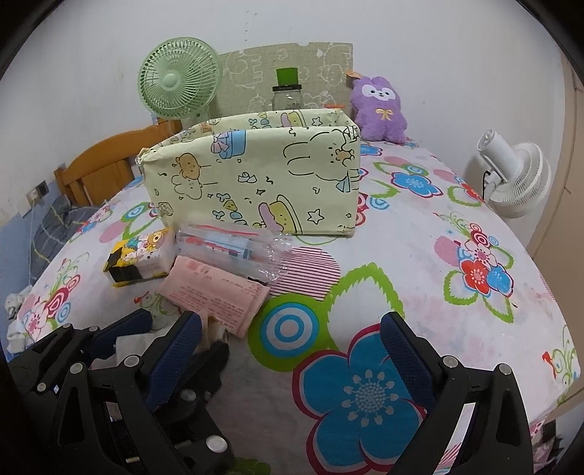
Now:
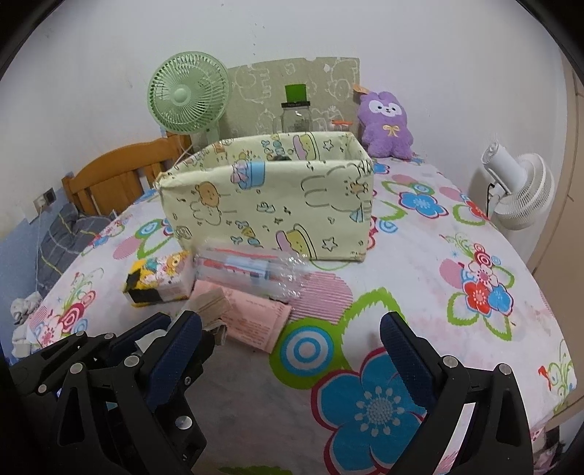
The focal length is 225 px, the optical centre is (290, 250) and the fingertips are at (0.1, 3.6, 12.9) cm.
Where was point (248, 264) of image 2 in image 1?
[228, 241]
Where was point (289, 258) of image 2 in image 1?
[270, 237]
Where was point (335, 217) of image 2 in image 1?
[321, 187]
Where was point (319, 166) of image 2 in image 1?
[302, 132]
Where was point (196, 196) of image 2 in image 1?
[177, 168]
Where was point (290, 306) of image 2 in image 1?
[269, 286]
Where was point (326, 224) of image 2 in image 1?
[311, 195]
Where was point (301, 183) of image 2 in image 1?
[283, 151]
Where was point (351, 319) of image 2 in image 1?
[338, 295]
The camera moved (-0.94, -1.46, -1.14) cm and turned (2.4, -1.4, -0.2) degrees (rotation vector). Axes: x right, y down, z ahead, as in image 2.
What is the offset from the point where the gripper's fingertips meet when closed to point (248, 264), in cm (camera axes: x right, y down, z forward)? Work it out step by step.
Same point in image 1: (228, 241)
Lens distortion: small
Corrected for the turn = (228, 241) rotated by (-2.4, 1.4, 0.2) degrees = (234, 250)
Disparity in x = 234 - 248 = -14 px
Pixels from centre = 234 - 290 = -56 px
Depth = (focal length · move right - pixels from centre · move ahead) / disparity = (225 · (-0.94) - (-56) · (-1.14)) / (-14) = (-211.5 - 63.84) / (-14) = -275.34 / (-14) = 19.7 cm
Right of the camera = (x - centre x) · depth / focal length = (248 - 290) · 19.7 / 225 = -3.7 cm
Down from the camera = (y - centre y) · depth / focal length = (264 - 250) · 19.7 / 225 = 1.2 cm
From the fingertips = (right, down, depth) - fingertips = (-3.7, 1.2, 19.7) - (0.1, 3.6, 12.9) = (-3.8, -2.4, 6.8) cm
Between the fingers? no
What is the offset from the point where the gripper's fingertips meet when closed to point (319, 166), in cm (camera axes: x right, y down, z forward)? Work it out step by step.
Same point in image 1: (302, 132)
Lens distortion: too large to triangulate
Depth by eye ≈ 15.6 cm
Right of the camera ≈ 2.1 cm
Down from the camera ≈ -6.1 cm
From the fingertips = (right, down, depth) - fingertips = (2.1, -6.1, 15.6) - (0.1, 3.6, 12.9) = (2.0, -9.7, 2.7) cm
Between the fingers? no
